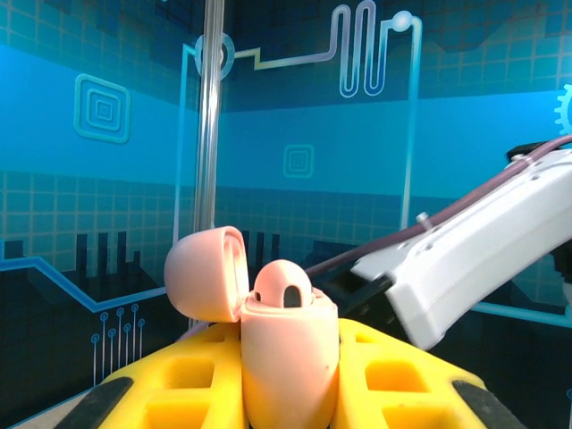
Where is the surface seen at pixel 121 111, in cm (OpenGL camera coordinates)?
(-33.4, 20.8, -70.1)

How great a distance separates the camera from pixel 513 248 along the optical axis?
0.22 metres

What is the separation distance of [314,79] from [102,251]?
57.4 centimetres

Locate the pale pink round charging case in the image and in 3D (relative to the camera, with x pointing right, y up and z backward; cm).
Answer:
[288, 344], at (0.0, -2.4, -6.3)

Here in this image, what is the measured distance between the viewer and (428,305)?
0.674 feet

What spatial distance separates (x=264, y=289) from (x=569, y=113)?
2.324 feet

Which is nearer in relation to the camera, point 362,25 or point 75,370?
point 75,370

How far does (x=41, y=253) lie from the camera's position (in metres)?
0.59

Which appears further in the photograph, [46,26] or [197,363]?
[46,26]

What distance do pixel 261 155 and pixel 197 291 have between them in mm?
789

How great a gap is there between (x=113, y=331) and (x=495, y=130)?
83.9 centimetres

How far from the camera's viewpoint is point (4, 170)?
21.00 inches

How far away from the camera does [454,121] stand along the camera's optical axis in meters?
0.65

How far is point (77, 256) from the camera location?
2.113 feet

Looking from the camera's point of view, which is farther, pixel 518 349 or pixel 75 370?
pixel 75 370

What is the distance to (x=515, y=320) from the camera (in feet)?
1.99

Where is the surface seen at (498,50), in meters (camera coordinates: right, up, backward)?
(0.376, 0.290, -0.610)

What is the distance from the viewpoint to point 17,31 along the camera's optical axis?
53.7 cm
